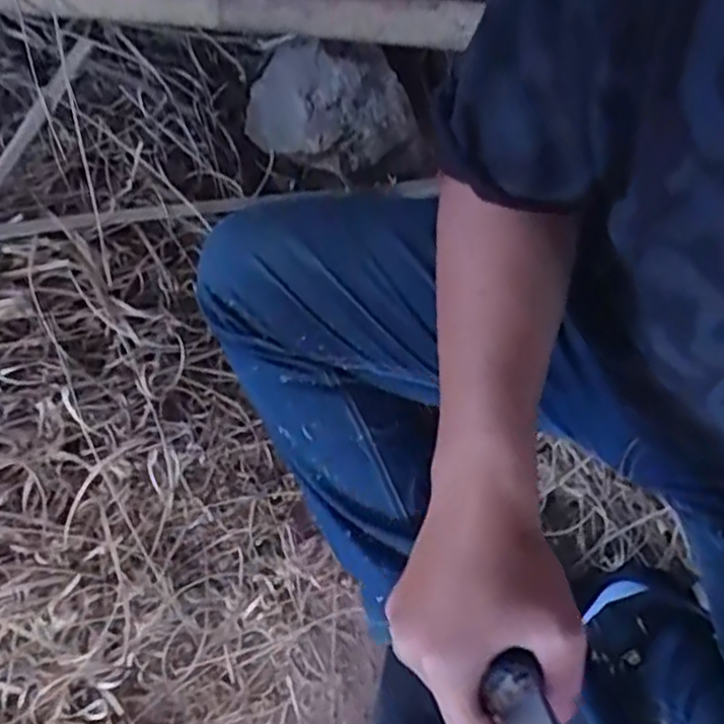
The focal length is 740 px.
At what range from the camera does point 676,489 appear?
1.630 feet

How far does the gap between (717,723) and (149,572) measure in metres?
0.471

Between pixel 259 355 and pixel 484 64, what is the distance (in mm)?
358

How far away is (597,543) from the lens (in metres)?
0.713

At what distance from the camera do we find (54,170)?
29.43 inches

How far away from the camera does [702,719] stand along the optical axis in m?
0.437

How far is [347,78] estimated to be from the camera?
0.779m

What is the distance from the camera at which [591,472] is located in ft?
2.348

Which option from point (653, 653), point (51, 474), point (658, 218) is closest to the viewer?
point (658, 218)

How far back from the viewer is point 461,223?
1.376ft

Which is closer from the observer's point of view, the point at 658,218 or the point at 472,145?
the point at 658,218

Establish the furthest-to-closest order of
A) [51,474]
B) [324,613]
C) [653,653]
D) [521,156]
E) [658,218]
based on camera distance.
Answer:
1. [324,613]
2. [51,474]
3. [653,653]
4. [521,156]
5. [658,218]

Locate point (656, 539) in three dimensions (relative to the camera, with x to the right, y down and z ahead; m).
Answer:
(0.284, 0.171, 0.714)

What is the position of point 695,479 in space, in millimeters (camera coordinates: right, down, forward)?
(214, 75, 476)

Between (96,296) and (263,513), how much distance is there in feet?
0.857

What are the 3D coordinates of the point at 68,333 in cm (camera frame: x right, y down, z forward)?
(-26.9, -2.7, 68.0)

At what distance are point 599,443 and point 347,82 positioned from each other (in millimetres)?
462

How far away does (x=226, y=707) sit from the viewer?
2.243 feet

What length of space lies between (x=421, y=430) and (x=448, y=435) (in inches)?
12.07

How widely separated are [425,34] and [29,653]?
0.649m

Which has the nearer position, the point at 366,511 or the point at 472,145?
the point at 472,145

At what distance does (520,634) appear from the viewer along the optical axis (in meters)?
0.325

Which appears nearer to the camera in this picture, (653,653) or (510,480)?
(510,480)
